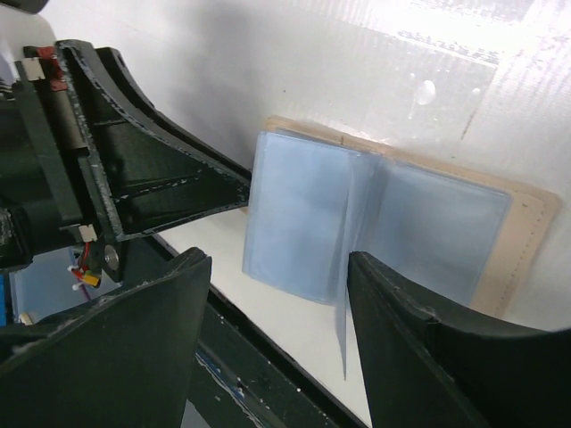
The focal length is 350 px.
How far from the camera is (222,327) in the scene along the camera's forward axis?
0.994ft

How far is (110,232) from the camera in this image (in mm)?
185

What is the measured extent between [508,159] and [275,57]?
0.458 feet

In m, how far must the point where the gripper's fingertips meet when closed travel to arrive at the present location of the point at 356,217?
0.055

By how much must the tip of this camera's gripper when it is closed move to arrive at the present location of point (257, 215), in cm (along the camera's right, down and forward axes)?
(-1.2, -1.6, 4.3)

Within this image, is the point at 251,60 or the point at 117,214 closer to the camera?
the point at 117,214

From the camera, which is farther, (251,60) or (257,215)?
(251,60)

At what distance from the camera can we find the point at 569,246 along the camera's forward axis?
0.142 meters

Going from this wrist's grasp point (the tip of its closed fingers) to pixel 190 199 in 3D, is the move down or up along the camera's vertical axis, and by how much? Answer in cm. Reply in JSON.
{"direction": "up", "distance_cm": 2.6}

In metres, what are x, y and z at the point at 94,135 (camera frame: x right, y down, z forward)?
(-0.093, -0.037, 0.170)

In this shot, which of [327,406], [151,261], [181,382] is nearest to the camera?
[181,382]

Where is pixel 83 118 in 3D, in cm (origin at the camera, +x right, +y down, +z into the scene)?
(-9.4, -4.4, 16.3)

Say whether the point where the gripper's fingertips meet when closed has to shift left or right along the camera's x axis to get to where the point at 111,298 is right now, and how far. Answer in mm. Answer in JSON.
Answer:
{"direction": "left", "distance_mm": 41}

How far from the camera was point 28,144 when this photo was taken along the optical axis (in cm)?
16.7

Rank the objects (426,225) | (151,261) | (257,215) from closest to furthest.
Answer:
(426,225), (257,215), (151,261)

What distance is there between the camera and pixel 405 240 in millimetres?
179

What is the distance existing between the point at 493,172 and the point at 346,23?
10.4cm

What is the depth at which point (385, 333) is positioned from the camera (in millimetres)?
96

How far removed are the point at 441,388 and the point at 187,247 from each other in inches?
10.73

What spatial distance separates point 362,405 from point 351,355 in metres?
0.035

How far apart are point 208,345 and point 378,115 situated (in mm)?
254

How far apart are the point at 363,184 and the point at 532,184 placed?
7.2 centimetres

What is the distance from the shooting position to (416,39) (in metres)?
0.162

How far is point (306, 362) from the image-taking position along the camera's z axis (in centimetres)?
24.8

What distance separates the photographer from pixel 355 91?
18.6cm

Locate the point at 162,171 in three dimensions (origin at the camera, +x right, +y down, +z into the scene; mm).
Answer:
(-67, -22, 194)
